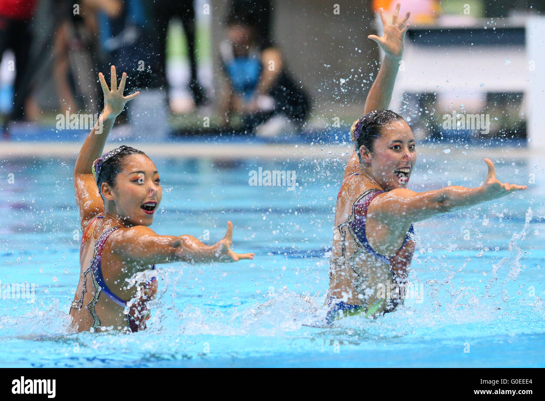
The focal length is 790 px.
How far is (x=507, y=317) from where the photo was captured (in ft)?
12.3

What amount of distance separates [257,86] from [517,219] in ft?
19.4

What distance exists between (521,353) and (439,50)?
8.82 m

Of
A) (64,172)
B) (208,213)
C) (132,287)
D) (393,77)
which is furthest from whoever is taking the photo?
(64,172)

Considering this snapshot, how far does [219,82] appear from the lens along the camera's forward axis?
13012 mm

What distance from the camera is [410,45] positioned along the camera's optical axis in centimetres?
1140

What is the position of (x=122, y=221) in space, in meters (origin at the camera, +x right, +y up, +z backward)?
(-0.59, -0.08, -3.10)

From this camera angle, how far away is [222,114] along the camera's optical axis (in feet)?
41.5

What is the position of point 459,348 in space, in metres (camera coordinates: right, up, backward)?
(0.76, -0.60, -3.22)

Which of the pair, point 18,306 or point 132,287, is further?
point 18,306

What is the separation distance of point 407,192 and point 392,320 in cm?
71

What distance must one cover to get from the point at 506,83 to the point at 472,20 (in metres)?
1.28

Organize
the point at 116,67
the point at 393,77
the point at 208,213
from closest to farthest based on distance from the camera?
1. the point at 393,77
2. the point at 208,213
3. the point at 116,67

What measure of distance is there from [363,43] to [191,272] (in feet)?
30.2

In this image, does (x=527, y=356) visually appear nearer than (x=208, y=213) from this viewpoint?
Yes

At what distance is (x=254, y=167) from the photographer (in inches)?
372

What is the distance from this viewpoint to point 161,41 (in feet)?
39.1

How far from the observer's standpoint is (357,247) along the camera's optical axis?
3.22 m

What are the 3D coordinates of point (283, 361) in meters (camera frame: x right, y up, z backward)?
(0.04, -0.62, -3.08)

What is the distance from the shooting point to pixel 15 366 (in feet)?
10.0

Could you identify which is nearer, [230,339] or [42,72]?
[230,339]

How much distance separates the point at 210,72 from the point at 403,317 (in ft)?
35.2

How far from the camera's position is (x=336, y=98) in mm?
14513
